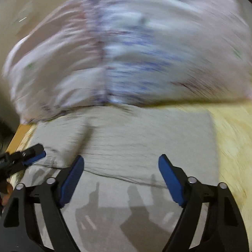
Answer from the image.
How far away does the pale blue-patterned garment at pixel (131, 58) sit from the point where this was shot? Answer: 20.5 cm
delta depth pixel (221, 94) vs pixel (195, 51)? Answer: 3.7 cm
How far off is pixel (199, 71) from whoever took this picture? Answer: 17.5 cm
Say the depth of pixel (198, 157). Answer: 16.3 cm
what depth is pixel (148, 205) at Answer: 13.5 cm
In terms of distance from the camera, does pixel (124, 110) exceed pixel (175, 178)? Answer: yes
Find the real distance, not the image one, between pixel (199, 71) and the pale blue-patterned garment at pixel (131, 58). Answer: 13.4 cm
